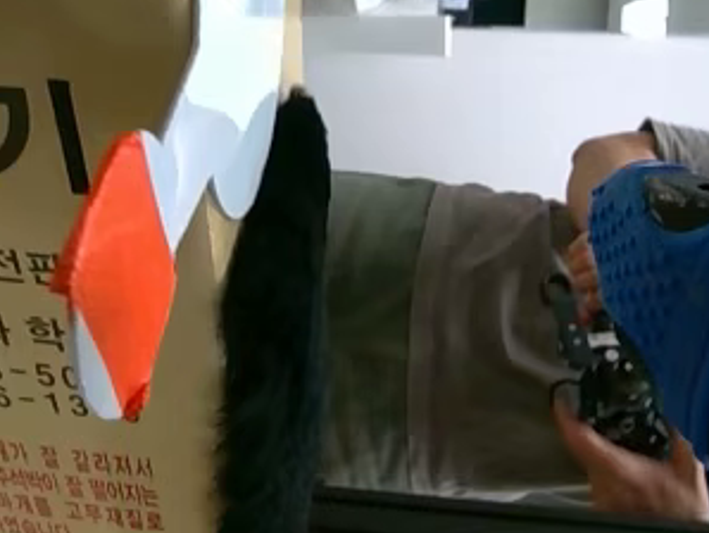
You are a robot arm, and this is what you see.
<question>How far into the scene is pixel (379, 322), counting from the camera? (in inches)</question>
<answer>42.7</answer>
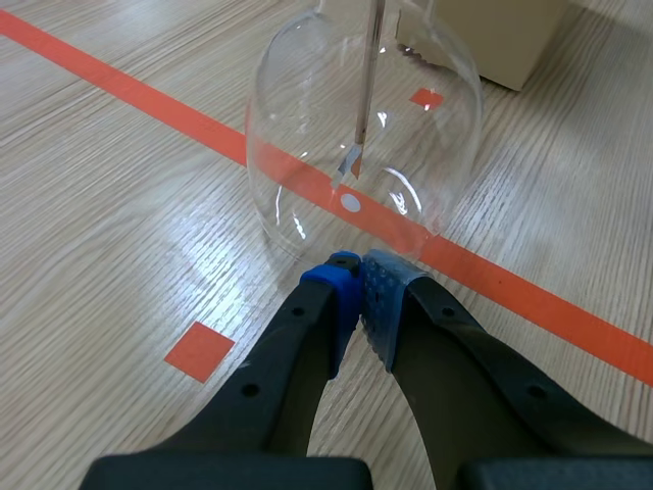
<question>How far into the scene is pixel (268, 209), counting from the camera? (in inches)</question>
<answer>7.6</answer>
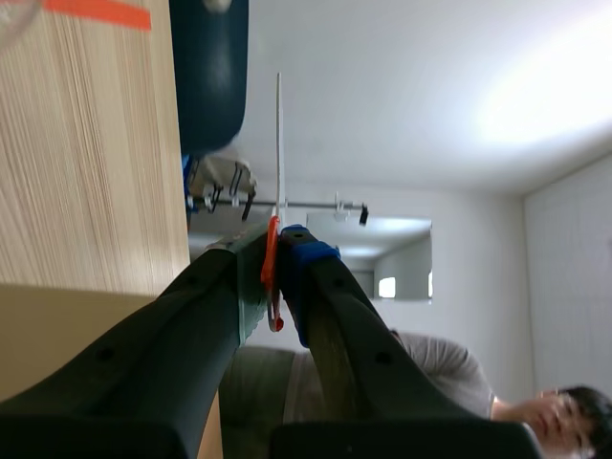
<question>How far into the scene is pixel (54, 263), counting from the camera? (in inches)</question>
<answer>10.5</answer>
